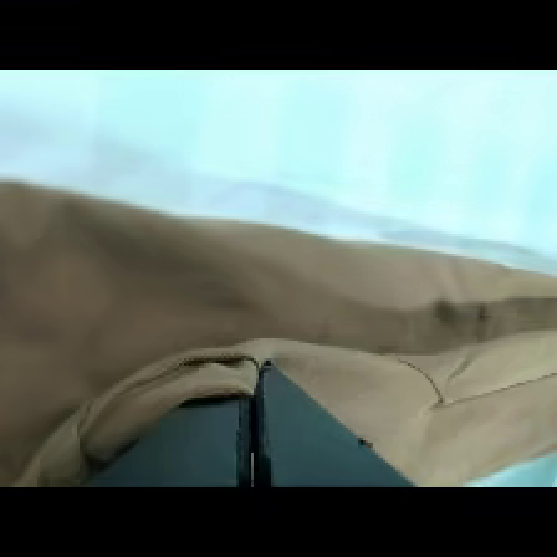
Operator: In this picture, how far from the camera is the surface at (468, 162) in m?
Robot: Approx. 0.328 m
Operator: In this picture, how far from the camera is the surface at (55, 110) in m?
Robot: Approx. 0.177 m
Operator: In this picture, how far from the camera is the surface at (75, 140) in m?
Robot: Approx. 0.183 m
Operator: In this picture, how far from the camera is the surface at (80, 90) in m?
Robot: Approx. 0.180 m
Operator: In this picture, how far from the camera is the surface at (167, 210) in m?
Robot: Approx. 0.211 m
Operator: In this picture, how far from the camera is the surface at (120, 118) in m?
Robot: Approx. 0.191 m
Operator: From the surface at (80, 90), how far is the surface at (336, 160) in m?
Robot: Approx. 0.119 m
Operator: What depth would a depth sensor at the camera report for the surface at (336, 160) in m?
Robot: Approx. 0.260 m
